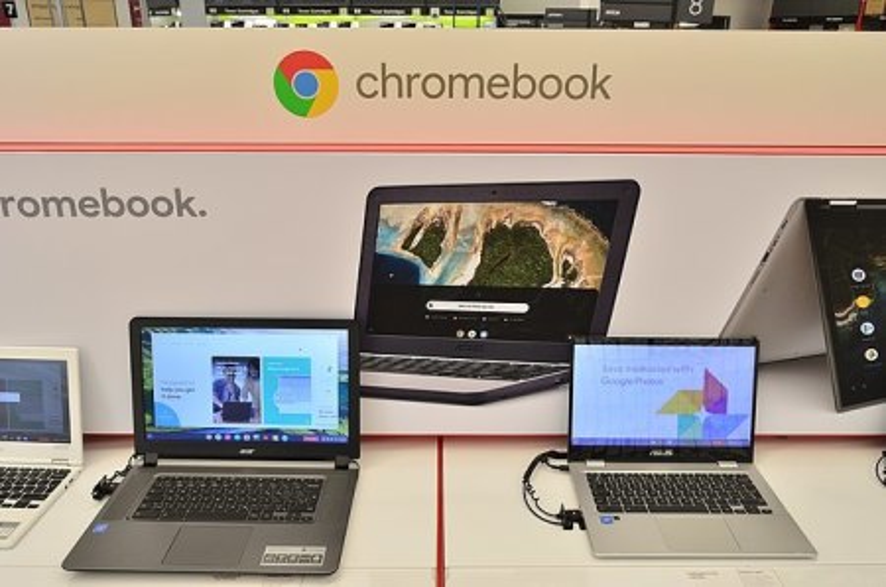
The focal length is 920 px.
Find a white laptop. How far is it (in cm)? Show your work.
Location: (672, 452)
Endpoints: (603, 339), (739, 556)
Span in the image = √((739 - 603)² + (556 - 339)²) = 256 px
True span ≈ 38.7 cm
Distance from the camera = focal length · true span / span in the image = 920 · 38.7 / 256 = 139.1 cm
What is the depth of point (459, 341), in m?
1.470
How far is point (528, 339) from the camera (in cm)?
146.1
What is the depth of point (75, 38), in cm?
130.2
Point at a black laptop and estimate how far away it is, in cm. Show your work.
Location: (241, 459)
Endpoints: (146, 570), (331, 322)
Span in the image = √((331 - 146)² + (570 - 322)²) = 309 px
True span ≈ 46.6 cm
Distance from the camera = focal length · true span / span in the image = 920 · 46.6 / 309 = 138.7 cm
